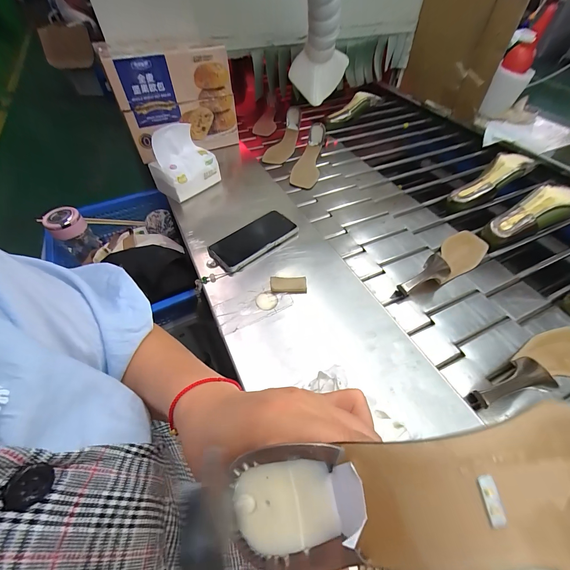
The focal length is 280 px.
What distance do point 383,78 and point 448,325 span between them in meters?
1.142

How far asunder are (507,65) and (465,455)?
3.913 ft

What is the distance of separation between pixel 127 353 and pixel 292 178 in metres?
0.633

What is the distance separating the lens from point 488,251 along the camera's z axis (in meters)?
0.585

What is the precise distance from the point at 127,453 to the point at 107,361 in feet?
0.314

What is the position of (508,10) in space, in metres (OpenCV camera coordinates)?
(0.597, -0.733, 0.741)

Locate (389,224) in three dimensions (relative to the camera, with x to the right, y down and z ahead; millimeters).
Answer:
(244, -142, 647)

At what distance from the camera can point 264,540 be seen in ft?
0.380

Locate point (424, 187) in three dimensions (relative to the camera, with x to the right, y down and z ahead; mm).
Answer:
(379, -266, 752)

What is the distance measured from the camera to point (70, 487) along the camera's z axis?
149 mm

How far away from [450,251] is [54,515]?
0.667 metres

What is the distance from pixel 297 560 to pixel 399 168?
3.006 ft

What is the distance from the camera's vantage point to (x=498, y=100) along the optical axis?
88.1 cm

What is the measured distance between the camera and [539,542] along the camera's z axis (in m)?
0.100

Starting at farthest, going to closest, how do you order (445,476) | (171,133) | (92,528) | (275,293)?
1. (171,133)
2. (275,293)
3. (92,528)
4. (445,476)

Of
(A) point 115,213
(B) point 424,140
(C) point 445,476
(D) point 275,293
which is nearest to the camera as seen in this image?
(C) point 445,476

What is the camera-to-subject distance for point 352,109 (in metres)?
0.995

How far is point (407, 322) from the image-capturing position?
473 mm

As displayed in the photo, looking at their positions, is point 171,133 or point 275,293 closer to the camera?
point 275,293

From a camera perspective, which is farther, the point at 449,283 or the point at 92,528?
the point at 449,283

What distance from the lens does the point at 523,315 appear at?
488 mm

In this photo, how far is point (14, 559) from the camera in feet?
0.405

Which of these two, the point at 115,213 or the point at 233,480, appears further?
the point at 115,213
